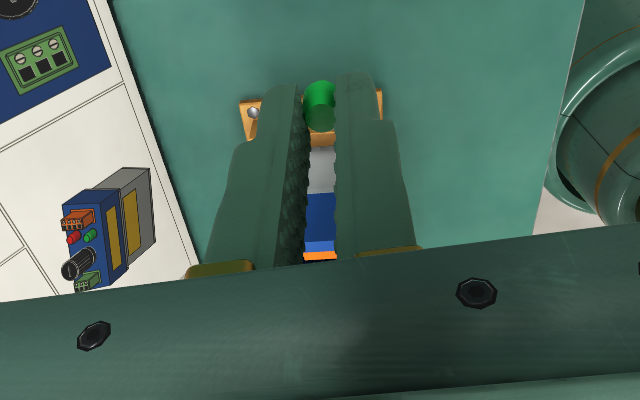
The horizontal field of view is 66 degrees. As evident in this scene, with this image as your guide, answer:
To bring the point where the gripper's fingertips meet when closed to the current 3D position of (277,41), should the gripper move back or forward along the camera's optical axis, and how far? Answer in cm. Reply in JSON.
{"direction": "forward", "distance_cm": 12.0}

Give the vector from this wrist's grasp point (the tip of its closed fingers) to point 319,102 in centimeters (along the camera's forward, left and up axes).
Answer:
(-0.9, 0.1, 0.0)

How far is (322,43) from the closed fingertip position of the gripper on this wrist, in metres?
0.134

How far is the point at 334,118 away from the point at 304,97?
12 mm

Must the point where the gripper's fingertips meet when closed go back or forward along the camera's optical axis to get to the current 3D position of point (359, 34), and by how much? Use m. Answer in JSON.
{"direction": "forward", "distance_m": 0.117}

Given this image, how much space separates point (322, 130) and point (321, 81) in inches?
0.61

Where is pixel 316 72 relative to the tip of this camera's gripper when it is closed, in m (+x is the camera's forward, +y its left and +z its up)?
(0.131, 0.003, 0.045)

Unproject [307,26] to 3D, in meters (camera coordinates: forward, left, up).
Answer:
(0.265, 0.007, 0.093)

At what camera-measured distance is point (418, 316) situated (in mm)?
59

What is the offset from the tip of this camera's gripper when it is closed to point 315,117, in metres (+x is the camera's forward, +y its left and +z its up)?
(-0.006, 0.002, -0.004)

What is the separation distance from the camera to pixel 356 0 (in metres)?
0.256

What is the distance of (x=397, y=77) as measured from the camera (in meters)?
0.282

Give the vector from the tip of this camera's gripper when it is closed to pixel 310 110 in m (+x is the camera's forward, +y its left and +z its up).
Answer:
(-0.008, 0.004, -0.002)

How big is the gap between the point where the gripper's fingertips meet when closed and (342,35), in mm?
133

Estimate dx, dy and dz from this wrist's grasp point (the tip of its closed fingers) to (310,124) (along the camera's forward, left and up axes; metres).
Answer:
(-0.005, 0.004, -0.006)

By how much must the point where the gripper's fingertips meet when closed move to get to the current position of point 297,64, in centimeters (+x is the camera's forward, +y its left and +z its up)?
(12.8, 1.3, 4.9)

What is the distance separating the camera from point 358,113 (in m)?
0.123

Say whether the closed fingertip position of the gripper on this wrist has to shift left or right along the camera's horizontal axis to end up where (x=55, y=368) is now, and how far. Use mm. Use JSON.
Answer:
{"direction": "left", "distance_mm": 35}

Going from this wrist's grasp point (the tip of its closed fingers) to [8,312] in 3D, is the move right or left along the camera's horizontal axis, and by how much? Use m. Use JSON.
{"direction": "left", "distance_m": 0.047}
